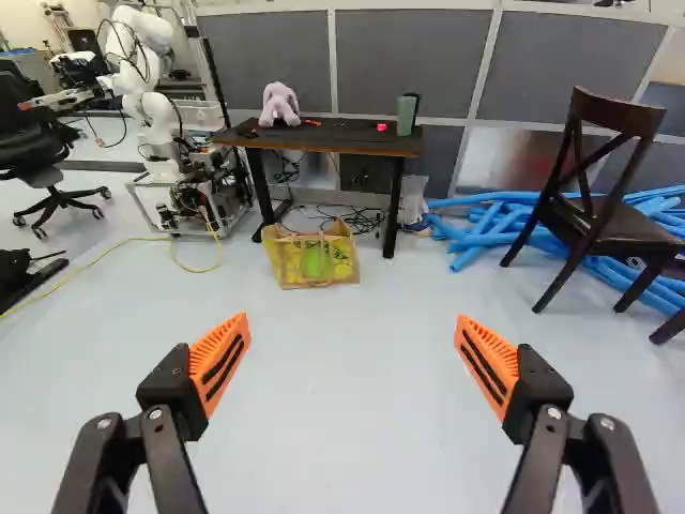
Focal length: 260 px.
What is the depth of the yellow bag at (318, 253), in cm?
141.8
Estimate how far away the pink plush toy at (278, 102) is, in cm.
144.8
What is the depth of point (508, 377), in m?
0.121
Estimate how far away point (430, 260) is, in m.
1.599
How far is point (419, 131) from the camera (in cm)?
143.6
